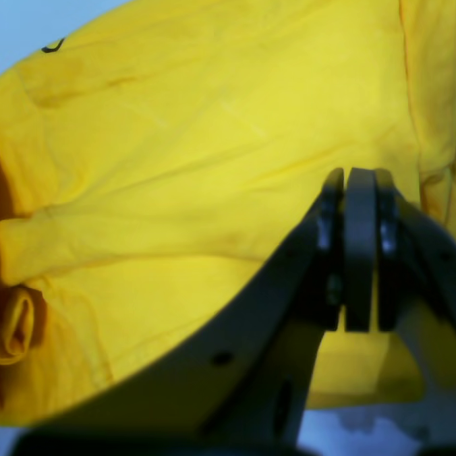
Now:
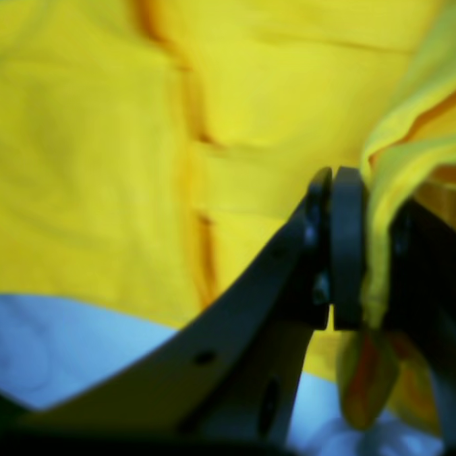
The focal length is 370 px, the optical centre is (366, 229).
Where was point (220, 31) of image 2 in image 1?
[16, 89]
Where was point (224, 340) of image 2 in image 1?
on the gripper
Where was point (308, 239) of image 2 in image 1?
on the gripper
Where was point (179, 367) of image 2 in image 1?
on the gripper
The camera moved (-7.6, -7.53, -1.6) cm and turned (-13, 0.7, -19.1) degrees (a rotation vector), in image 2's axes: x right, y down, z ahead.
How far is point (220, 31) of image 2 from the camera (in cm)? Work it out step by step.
In image 1: (16, 89)
Lens distortion: too large to triangulate
Estimated depth: about 18.0 cm
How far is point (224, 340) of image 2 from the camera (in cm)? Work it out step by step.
In image 1: it moves with the camera, so can't triangulate
Estimated depth: about 6.0 cm
